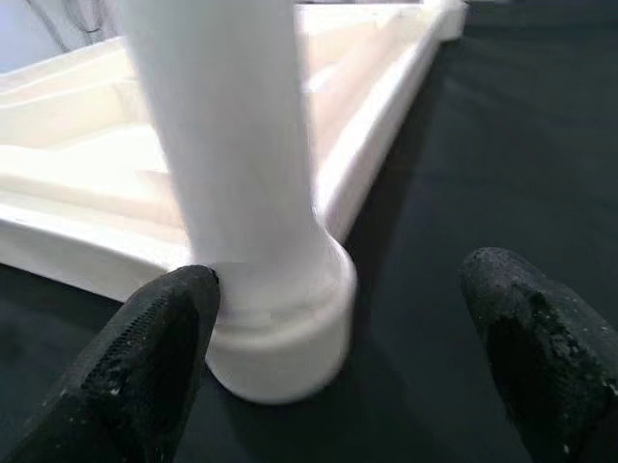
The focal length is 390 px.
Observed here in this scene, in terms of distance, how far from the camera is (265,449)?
0.388 feet

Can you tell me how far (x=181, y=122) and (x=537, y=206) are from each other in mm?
194

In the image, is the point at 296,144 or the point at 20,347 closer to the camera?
the point at 296,144

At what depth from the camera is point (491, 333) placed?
84 millimetres

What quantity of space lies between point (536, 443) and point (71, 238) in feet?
0.449

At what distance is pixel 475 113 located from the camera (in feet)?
0.985

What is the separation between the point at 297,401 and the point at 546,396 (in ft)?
0.265

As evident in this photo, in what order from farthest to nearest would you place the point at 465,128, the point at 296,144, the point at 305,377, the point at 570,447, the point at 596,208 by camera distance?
the point at 465,128, the point at 596,208, the point at 305,377, the point at 296,144, the point at 570,447

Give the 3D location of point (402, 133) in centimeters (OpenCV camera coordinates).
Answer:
(6.7, -6.7, 28.0)

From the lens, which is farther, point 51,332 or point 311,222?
point 51,332

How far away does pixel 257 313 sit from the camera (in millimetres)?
104

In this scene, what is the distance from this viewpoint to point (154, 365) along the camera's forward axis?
66mm

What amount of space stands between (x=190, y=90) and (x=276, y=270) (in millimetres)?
49

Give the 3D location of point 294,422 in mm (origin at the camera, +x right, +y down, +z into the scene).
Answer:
(-5, 62, 124)

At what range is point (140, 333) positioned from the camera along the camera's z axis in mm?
65

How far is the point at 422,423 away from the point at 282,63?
4.24 inches

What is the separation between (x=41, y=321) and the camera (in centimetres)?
16.4

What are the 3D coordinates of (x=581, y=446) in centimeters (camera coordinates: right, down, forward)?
(4.2, 3.4, 6.0)

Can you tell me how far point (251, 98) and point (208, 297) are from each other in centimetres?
4.3

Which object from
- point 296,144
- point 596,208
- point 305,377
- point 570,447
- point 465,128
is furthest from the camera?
point 465,128

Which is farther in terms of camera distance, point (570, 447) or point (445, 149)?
point (445, 149)

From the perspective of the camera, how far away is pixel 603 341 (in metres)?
0.061

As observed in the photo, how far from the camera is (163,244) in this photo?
0.390 ft
